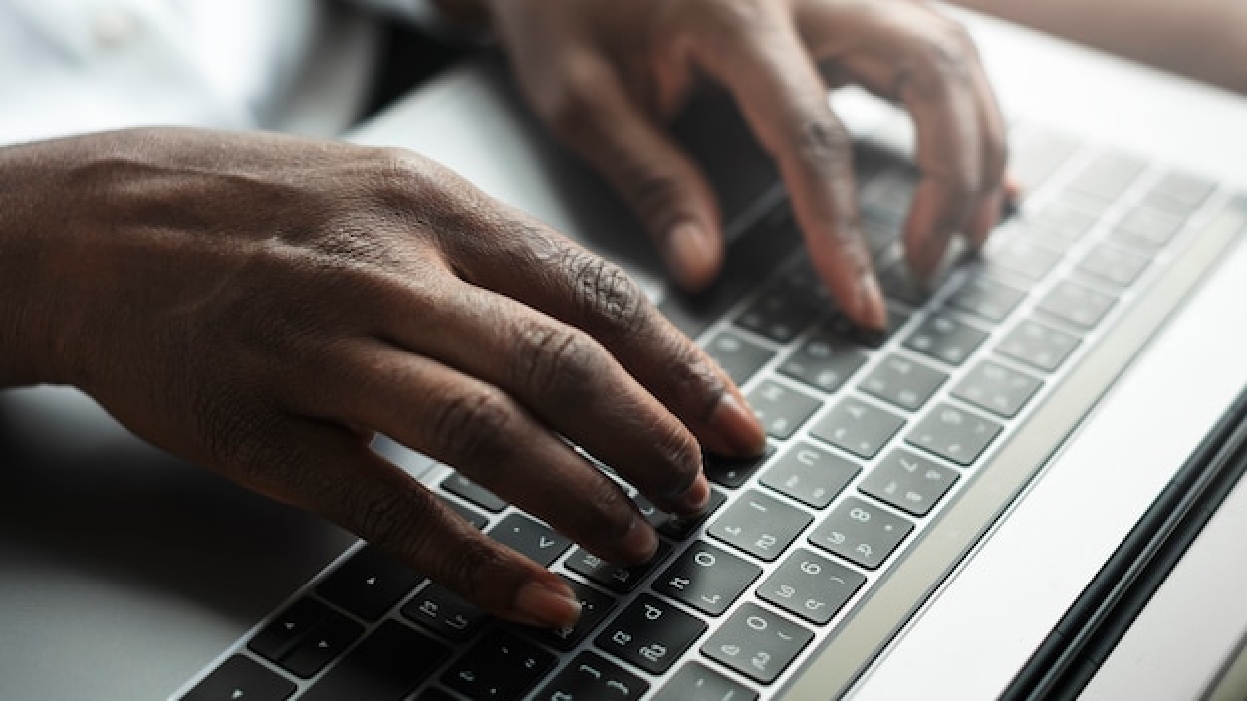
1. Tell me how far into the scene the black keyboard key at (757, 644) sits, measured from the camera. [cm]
40.4 cm
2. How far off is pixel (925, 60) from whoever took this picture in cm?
53.6 cm
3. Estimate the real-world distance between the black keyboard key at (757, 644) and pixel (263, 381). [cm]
11.0 cm
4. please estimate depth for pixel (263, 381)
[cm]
42.4 cm
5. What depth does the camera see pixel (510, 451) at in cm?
40.5 cm
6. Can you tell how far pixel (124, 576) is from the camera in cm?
42.0 cm
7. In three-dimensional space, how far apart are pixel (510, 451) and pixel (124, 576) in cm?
8.2 cm
